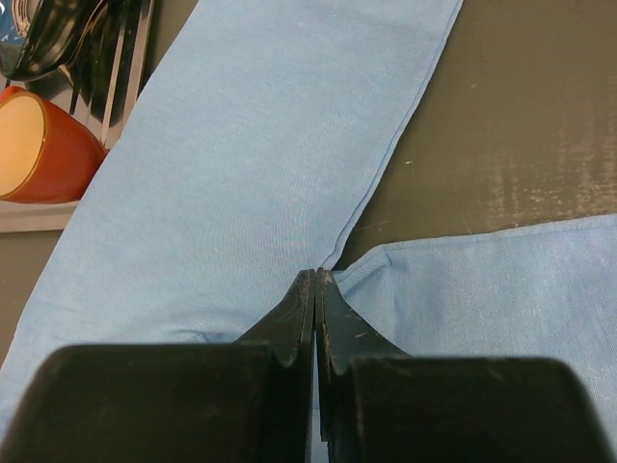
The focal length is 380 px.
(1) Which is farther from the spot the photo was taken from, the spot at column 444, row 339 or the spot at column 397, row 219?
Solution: the spot at column 397, row 219
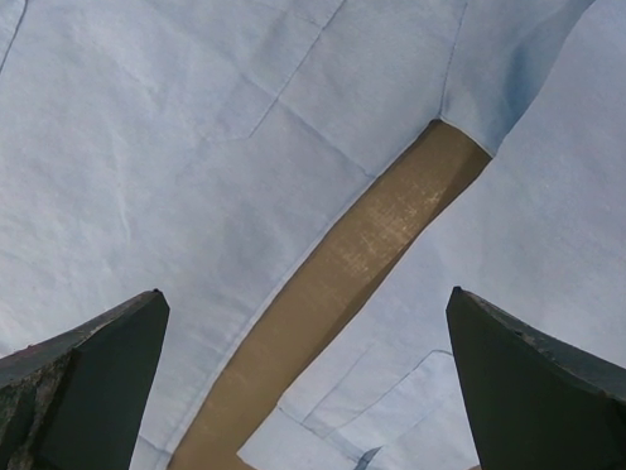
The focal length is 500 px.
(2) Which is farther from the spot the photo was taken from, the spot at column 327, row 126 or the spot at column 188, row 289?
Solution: the spot at column 188, row 289
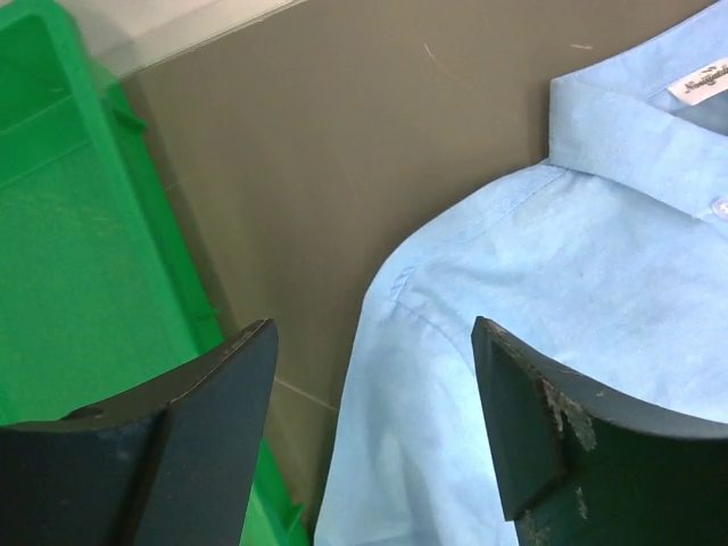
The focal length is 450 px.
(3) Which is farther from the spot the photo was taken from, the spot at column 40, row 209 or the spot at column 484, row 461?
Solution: the spot at column 40, row 209
